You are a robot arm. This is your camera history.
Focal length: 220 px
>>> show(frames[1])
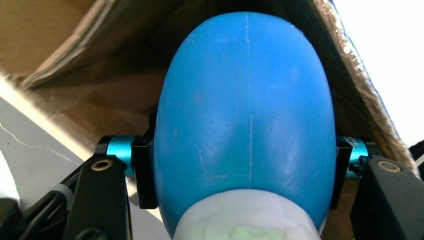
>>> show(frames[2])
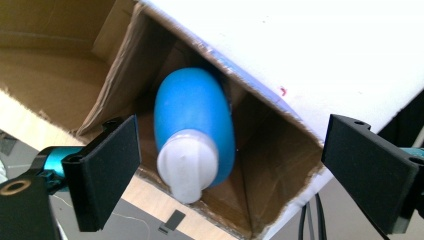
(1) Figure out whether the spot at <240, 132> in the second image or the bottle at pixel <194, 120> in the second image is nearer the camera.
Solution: bottle at pixel <194, 120> in the second image
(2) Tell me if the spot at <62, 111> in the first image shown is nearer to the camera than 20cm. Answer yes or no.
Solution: yes
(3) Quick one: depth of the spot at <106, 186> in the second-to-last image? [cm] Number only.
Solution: 6.3
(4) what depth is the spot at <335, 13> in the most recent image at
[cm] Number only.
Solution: 26.2
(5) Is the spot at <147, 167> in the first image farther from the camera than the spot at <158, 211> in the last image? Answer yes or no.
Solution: no
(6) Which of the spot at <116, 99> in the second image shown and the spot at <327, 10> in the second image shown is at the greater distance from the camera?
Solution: spot at <327, 10> in the second image shown
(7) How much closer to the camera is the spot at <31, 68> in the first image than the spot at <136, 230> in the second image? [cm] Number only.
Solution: 46.6
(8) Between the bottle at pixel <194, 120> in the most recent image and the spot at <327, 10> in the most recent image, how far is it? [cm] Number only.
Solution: 24.0
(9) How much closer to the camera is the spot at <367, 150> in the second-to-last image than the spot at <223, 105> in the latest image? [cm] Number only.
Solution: 6.2
